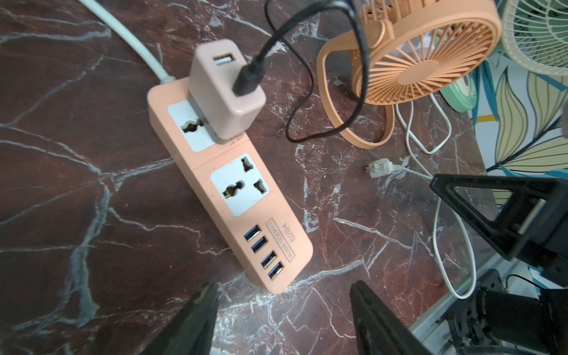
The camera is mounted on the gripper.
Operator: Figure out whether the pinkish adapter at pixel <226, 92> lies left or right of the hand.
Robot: Left.
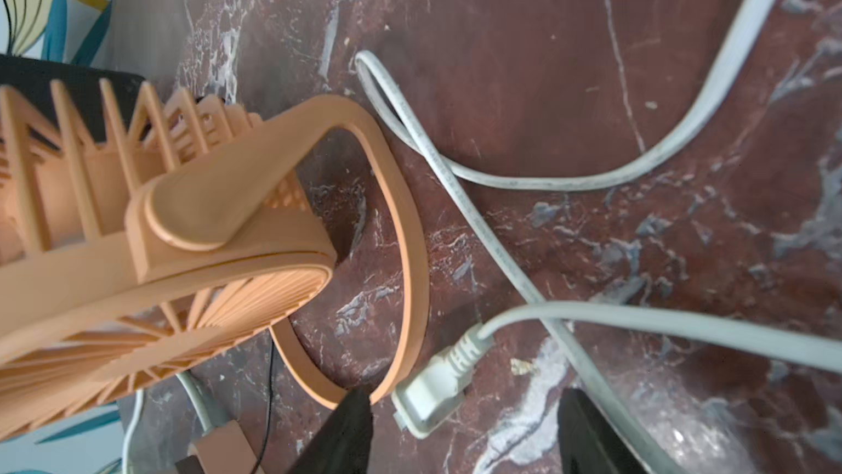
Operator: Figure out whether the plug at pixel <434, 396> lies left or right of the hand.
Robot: Left.
